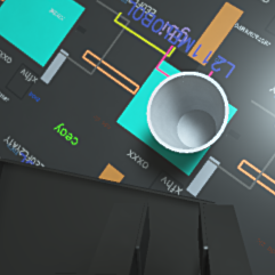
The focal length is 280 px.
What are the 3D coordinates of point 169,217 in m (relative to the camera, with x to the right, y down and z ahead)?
(0.042, 0.098, 0.331)

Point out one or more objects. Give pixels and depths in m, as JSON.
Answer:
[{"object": "cup", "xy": [187, 112], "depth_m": 0.344}]

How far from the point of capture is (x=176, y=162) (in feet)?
1.124

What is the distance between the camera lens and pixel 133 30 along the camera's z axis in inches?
15.39

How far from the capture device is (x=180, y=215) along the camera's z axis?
32.7 cm

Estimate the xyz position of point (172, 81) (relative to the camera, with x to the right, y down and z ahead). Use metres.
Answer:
(0.038, -0.054, 0.273)

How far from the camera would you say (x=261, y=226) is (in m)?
0.298

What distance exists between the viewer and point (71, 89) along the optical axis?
1.333 ft

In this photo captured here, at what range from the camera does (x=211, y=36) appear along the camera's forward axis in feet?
1.161

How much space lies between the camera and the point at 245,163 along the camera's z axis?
0.315m

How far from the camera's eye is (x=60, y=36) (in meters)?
0.425
